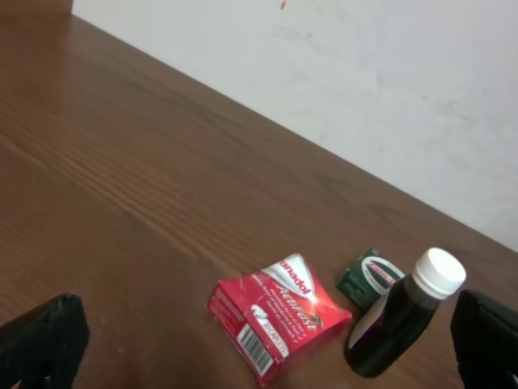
The green packet at pixel (371, 275) would vanish from the frame earliest under a pan in which direction, left or right? -> left
Would the green packet at pixel (371, 275) mostly fit inside a crop of the image's right half? -> yes
